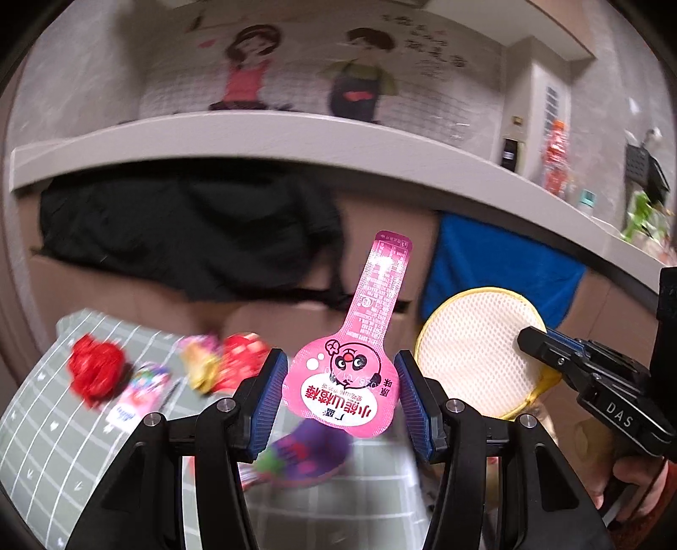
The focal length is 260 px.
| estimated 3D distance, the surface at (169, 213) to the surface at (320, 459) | 328mm |
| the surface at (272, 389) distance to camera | 94mm |
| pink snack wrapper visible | Y |
